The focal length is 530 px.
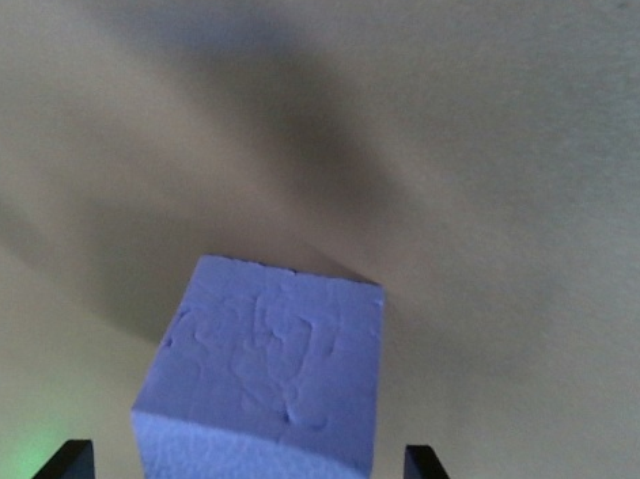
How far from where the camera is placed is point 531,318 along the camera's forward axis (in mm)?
165

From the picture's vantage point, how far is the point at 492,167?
13.9 centimetres

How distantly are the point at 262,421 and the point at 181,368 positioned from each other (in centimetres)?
2.6

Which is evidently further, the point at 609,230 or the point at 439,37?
the point at 609,230

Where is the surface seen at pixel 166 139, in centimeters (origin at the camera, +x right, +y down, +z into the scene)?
(-4.3, -2.8, 14.7)

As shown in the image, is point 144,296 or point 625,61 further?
point 144,296

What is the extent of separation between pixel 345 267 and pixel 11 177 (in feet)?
0.363

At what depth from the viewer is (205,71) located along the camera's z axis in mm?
134

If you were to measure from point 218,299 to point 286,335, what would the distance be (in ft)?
0.079

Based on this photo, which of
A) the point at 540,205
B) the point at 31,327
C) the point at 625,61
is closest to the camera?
the point at 625,61

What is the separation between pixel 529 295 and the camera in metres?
0.161

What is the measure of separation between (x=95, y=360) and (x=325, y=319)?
0.381 feet

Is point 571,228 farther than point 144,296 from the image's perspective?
No

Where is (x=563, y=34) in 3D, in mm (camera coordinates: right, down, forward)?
(52, -44, 119)

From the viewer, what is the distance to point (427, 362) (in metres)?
0.184

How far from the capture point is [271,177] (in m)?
0.150

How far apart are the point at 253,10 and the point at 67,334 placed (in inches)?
5.95

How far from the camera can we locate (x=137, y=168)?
0.154 meters

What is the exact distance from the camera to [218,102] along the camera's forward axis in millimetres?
139

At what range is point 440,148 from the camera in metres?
0.138

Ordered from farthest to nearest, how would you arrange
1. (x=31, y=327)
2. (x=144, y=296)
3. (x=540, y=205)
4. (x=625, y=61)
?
(x=31, y=327) → (x=144, y=296) → (x=540, y=205) → (x=625, y=61)

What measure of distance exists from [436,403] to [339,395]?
0.076 meters

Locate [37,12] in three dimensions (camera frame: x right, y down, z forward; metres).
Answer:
(-0.072, -0.057, 0.131)
